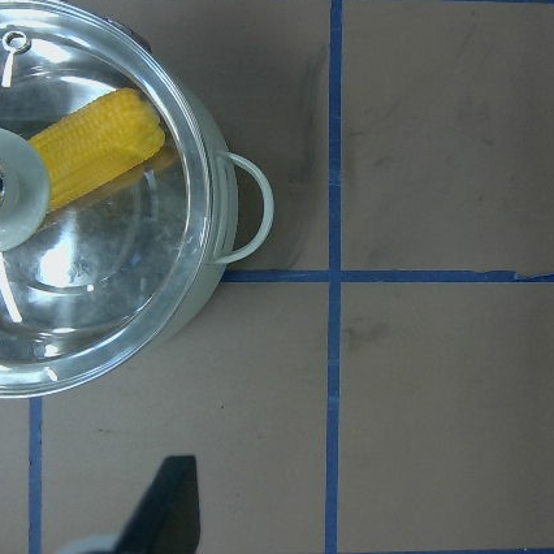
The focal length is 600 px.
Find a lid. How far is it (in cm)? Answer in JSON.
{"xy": [109, 306], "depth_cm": 42.9}
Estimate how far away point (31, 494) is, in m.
0.491
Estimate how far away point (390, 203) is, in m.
0.505
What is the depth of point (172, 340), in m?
0.497
